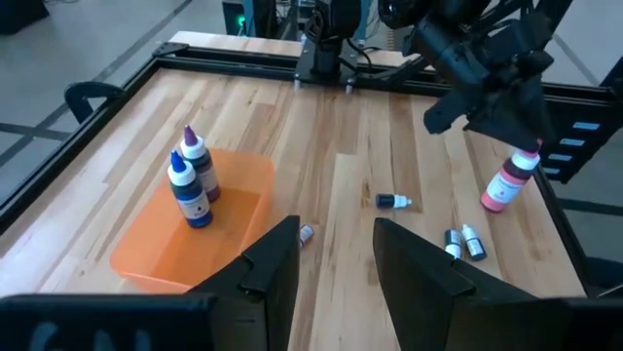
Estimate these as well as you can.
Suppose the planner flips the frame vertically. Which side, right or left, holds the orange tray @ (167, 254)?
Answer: left
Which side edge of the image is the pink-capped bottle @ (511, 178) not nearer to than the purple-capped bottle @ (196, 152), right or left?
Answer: left
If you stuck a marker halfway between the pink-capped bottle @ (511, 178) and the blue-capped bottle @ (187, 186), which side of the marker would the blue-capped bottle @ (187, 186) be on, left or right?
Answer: left
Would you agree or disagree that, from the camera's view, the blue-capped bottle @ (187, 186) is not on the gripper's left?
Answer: disagree
